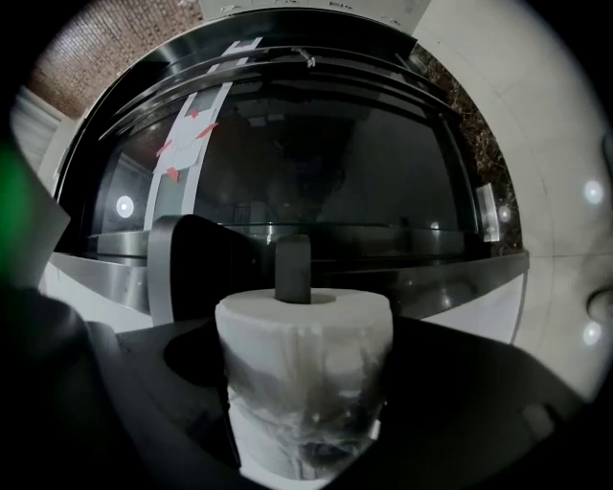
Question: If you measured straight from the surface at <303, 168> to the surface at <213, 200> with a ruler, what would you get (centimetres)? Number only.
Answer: 27.6

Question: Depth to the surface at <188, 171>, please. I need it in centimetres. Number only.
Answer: 37.8

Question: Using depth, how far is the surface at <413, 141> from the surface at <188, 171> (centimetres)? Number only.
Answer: 76.7

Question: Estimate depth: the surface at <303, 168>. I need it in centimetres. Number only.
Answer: 36.9

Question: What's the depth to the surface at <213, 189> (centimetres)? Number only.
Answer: 37.4

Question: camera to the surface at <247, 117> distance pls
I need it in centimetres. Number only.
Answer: 39.3

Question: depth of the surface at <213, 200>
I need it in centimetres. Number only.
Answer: 37.1

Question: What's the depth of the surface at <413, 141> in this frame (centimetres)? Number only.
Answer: 36.0

